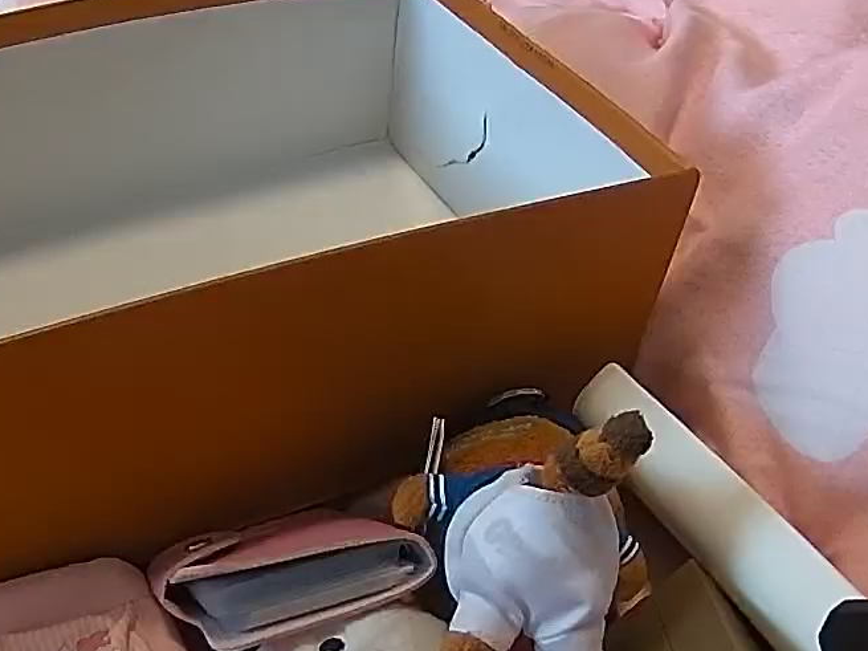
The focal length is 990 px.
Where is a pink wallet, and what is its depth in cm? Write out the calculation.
Position in the image: (313, 568)
Endpoints: (167, 610), (416, 534)
Span in the image = √((416 - 167)² + (610 - 534)²) = 260 px
Real span ≈ 8.0 cm
Depth = focal length · real span / span in the image = 990 · 8.0 / 260 = 30.5 cm
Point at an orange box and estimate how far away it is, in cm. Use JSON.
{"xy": [402, 239], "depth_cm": 28.9}
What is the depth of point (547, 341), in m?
0.352
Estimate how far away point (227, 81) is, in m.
0.465
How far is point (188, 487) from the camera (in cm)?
32.2
